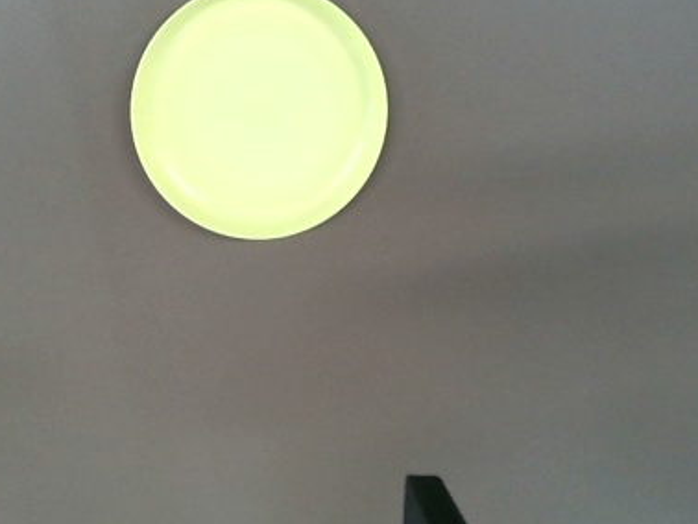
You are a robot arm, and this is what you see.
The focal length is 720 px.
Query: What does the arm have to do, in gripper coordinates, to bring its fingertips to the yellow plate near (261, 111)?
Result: Right: 0.9 in, up: 4.2 in, forward: 14.8 in.
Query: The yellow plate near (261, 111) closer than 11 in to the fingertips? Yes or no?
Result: No.
